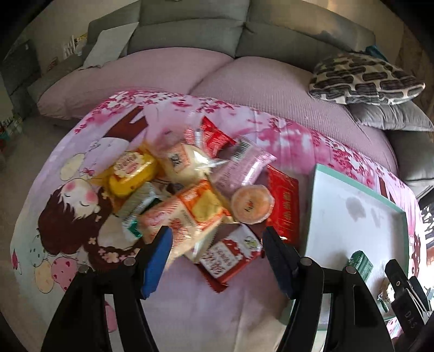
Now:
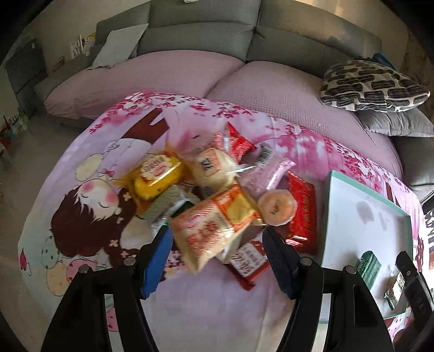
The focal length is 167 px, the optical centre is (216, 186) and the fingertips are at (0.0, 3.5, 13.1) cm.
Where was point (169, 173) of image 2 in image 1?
[141, 170]
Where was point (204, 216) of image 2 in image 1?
[169, 214]
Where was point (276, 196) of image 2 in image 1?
[251, 192]
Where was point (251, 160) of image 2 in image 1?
[228, 154]
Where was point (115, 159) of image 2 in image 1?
[96, 158]
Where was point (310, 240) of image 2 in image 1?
[291, 239]
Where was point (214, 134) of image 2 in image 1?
[185, 129]
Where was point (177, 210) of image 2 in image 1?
[146, 207]
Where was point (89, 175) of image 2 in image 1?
[72, 174]
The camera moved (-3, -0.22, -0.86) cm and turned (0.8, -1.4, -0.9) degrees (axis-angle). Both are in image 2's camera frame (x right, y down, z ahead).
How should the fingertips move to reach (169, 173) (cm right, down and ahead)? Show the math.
Match in image 1: (141, 170)
Lens distortion: too large to triangulate
Estimated depth ≈ 20.9 cm
Right of the camera ≈ -6.1 cm
Down from the camera ≈ -1.7 cm
From the fingertips = (right, down, depth) − fingertips = (-6.1, -1.7, 20.9) − (0.0, 3.5, 13.1) = (-6.1, -5.2, 7.8) cm
Between the fingers? no
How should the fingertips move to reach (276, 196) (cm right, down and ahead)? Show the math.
Match in image 1: (251, 192)
Lens distortion: too large to triangulate
Estimated depth ≈ 20.1 cm
Right of the camera ≈ 7.6 cm
Down from the camera ≈ 1.3 cm
From the fingertips = (right, down, depth) − fingertips = (7.6, 1.3, 20.1) − (0.0, 3.5, 13.1) = (7.6, -2.2, 7.0) cm
Between the fingers? no
